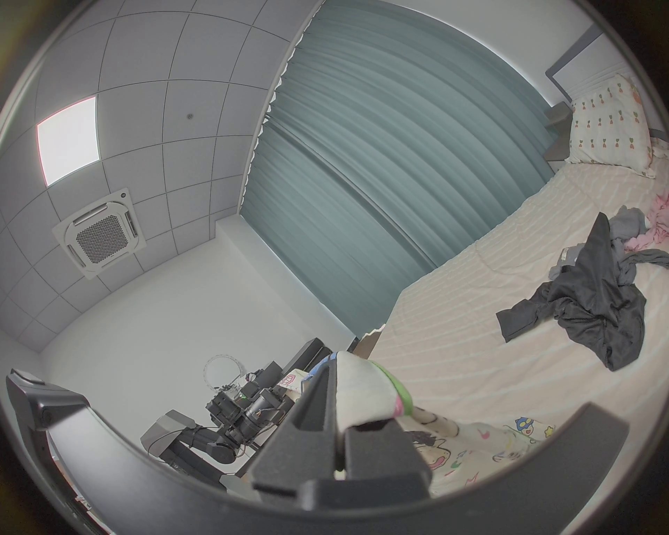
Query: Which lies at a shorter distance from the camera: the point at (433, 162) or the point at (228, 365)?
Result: the point at (433, 162)
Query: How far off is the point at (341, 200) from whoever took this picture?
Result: 1.76 m
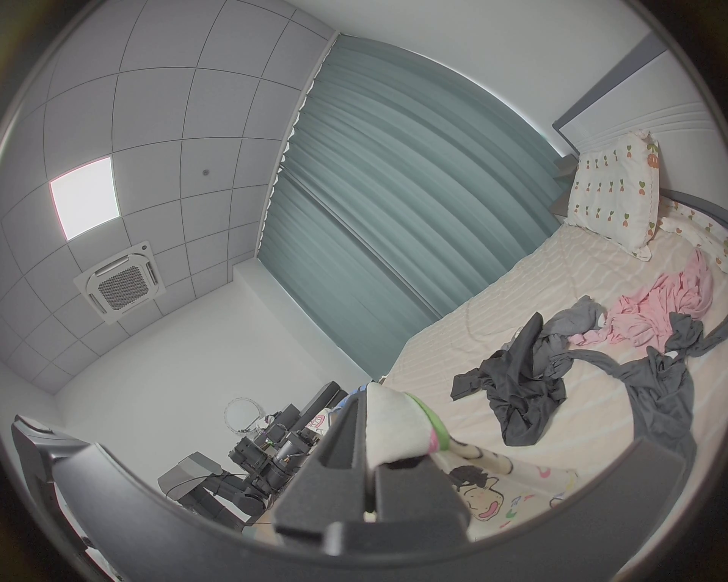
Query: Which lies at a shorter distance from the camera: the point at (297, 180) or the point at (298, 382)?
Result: the point at (297, 180)
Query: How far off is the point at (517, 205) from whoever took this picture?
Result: 1.13 m
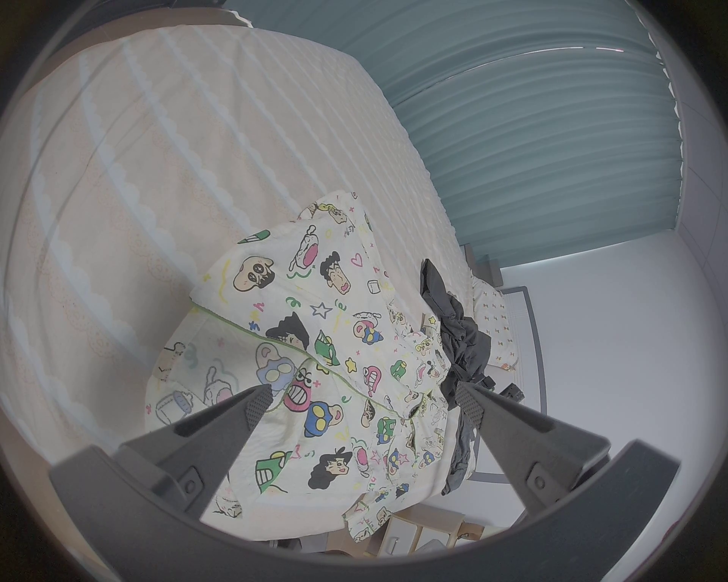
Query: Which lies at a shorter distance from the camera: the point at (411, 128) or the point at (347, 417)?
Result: the point at (347, 417)
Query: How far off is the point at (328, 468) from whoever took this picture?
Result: 0.19 m
